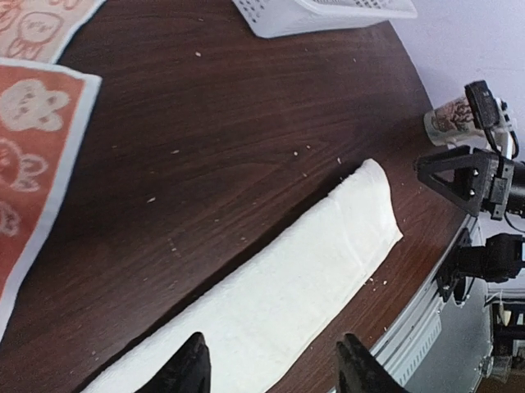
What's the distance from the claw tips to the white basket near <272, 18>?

roughly 30.1 cm

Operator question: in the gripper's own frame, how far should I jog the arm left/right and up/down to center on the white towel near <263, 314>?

0.8 cm to the left / 10.8 cm down

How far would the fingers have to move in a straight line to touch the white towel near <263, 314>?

roughly 16.0 cm

